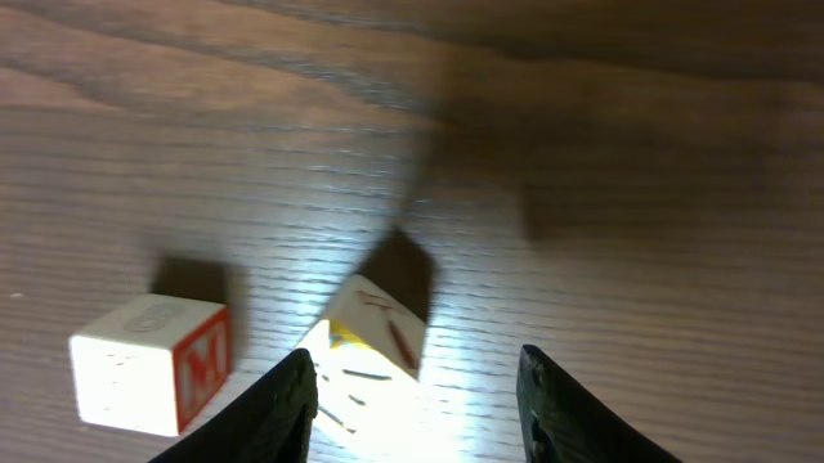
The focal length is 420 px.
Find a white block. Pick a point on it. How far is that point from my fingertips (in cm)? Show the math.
Where the fingertips would meet: pixel (407, 383), depth ≈ 9.5 cm
White block: pixel (149, 354), depth ≈ 11.4 cm
Ahead = object depth - fingertip depth = 11.4 - 9.5 = 1.9 cm
Right of the fingertips ≈ -7.1 cm
Down from the fingertips ≈ -0.1 cm
Distance = sqrt(ahead^2 + right^2 + down^2) = sqrt(1.9^2 + (-7.1)^2 + (-0.1)^2) = 7.4 cm
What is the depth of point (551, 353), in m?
0.13
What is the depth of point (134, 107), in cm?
12.8
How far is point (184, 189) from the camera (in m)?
0.13
